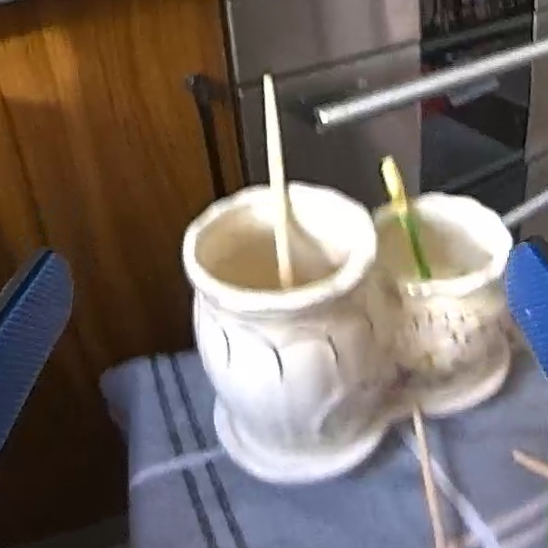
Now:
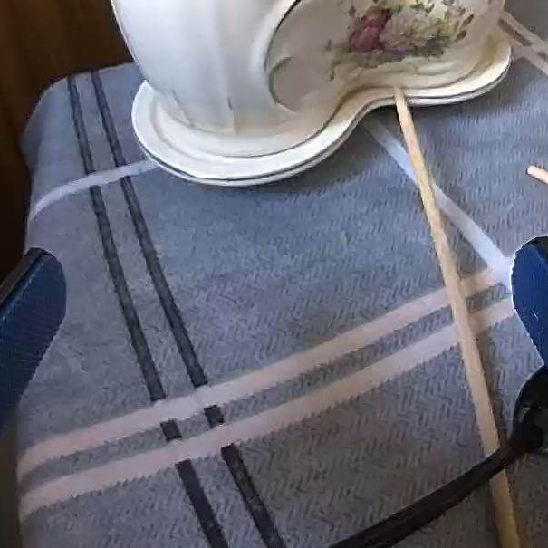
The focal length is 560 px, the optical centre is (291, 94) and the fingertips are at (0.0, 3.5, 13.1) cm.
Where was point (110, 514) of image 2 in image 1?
out of view
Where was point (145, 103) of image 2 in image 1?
[223, 413]
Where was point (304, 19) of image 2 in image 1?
[347, 399]
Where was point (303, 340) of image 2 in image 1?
out of view
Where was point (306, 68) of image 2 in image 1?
[347, 410]
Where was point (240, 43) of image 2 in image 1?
[303, 418]
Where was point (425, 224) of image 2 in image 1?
[427, 507]
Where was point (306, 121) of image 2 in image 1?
[346, 436]
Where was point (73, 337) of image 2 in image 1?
out of view
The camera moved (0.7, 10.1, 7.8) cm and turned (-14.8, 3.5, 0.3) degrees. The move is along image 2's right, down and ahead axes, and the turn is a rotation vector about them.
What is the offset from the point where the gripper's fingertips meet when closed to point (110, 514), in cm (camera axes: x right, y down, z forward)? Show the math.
In image 1: out of view, so can't triangulate
Estimated depth: about 12.3 cm
Right of the camera: about -5.3 cm
Down from the camera: about 12.3 cm
From the fingertips = (right, down, depth) - fingertips = (-5.3, 12.3, 12.3) - (0.0, 3.5, 13.1) = (-5.3, 8.8, -0.8) cm
If I closed now, would that point be between the fingertips? no
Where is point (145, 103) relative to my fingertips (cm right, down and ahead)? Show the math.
In image 1: (223, 413)
Lens distortion: too large to triangulate
Estimated depth: about 24.0 cm
Right of the camera = (x - centre x) * depth / focal length = (145 - 291) * 24.0 / 560 = -6.3 cm
Down from the camera = (y - centre y) * depth / focal length = (103 - 94) * 24.0 / 560 = 0.4 cm
From the fingertips = (right, down, depth) - fingertips = (-6.3, 0.4, 24.0) - (0.0, 3.5, 13.1) = (-6.3, -3.1, 10.9) cm
If I closed now, would that point be between the fingertips? no
